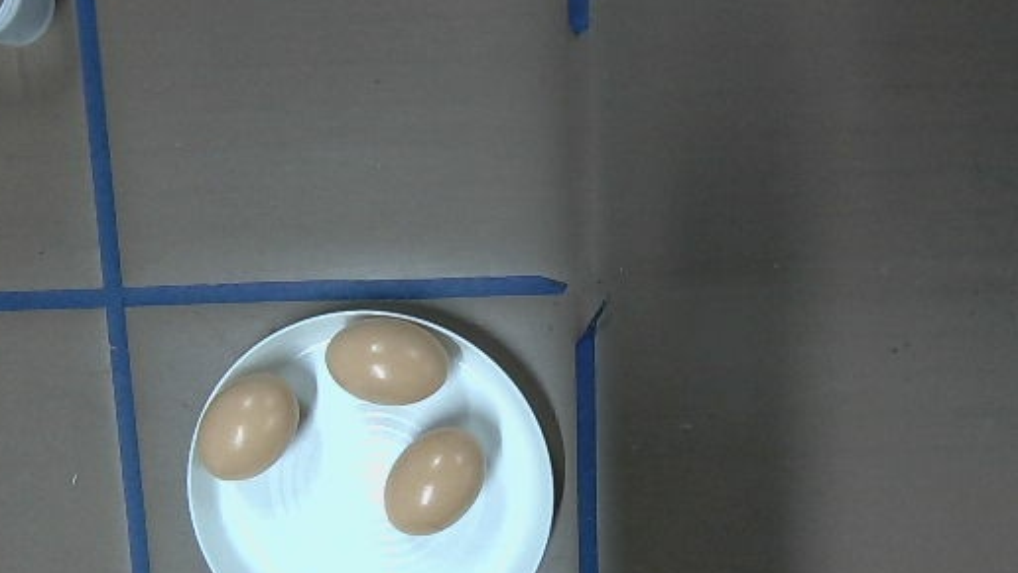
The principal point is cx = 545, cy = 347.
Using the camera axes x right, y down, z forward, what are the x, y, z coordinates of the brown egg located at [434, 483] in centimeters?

(-5.3, 6.4, 42.9)

